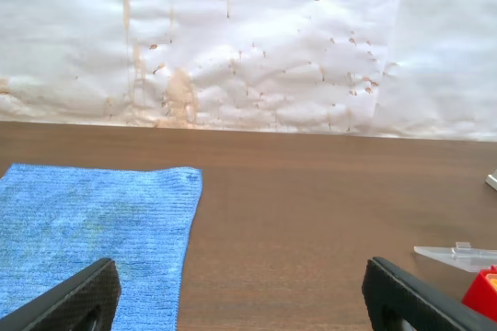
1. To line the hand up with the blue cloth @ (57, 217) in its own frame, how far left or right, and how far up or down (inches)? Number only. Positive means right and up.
(-9.2, -5.8)
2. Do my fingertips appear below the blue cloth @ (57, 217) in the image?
yes
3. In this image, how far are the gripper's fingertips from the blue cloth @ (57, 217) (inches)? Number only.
13.7
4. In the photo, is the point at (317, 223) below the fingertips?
no
